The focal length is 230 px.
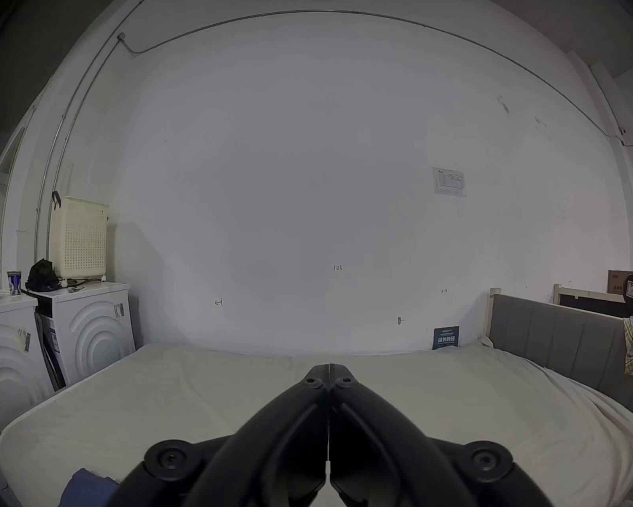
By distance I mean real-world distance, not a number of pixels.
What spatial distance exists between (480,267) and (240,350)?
1.495 m

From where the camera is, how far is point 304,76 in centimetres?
118.4

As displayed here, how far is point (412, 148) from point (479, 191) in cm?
50.9

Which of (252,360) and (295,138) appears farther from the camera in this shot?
(295,138)

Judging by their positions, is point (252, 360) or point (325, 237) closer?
point (252, 360)

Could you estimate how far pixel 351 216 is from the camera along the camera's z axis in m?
1.156

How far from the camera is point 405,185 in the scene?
1157 mm

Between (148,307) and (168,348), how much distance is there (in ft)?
1.188

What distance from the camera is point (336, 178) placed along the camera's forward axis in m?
1.165

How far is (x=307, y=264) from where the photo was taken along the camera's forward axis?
1149 millimetres

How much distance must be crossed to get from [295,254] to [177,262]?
2.334 feet

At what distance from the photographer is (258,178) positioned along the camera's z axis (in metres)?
1.173

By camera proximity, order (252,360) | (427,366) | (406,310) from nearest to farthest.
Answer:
(427,366) → (252,360) → (406,310)

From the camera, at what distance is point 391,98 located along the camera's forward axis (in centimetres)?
117.2

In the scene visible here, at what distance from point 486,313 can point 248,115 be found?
6.186ft

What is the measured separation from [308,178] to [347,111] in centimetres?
50.1

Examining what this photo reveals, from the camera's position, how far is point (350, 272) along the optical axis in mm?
1143

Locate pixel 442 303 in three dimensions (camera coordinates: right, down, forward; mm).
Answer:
(712, 275, 1125)

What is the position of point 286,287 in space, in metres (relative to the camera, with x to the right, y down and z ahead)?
(-0.154, 0.175, 1.145)

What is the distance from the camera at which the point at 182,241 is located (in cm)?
117.1

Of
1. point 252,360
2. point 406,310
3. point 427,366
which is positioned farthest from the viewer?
point 406,310

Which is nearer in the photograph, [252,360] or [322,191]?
[252,360]

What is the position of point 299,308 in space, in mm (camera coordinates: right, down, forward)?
(-89, 282, 1137)
